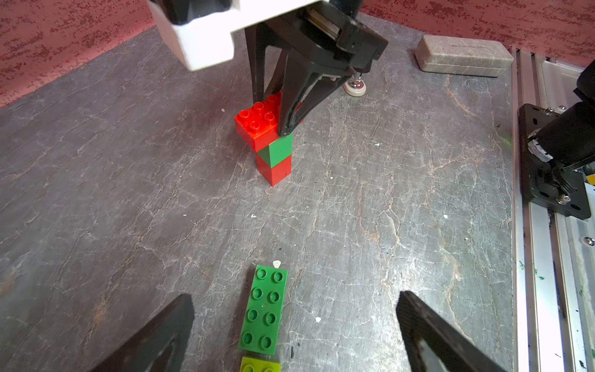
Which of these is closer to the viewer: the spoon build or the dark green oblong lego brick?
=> the dark green oblong lego brick
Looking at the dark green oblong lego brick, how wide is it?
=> 1.3 inches
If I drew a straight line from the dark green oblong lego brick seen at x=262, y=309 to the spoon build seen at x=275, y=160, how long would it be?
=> 5.5 inches
